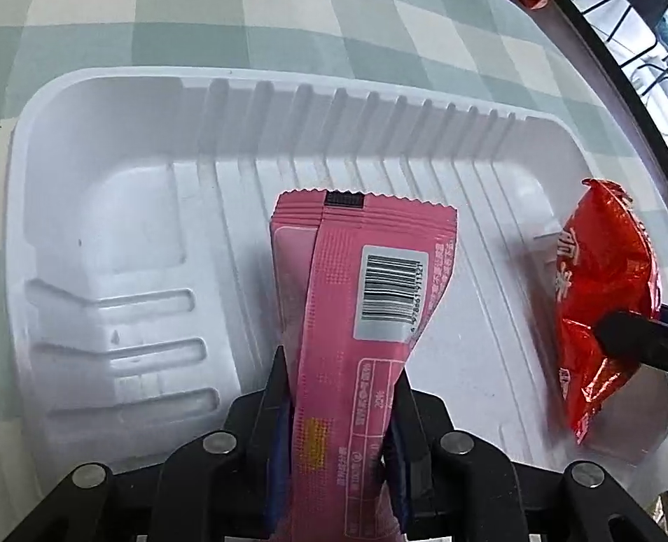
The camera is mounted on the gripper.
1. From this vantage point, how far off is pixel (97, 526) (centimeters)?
About 5.5 cm from the camera.
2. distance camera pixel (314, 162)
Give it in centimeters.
The depth is 16.8 cm.
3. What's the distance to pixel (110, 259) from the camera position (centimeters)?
About 12.3 cm.
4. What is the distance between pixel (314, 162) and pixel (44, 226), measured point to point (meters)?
I get 0.104 m.
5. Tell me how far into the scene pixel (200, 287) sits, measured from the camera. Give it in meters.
Approximately 0.134 m.
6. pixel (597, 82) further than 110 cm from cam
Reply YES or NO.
YES
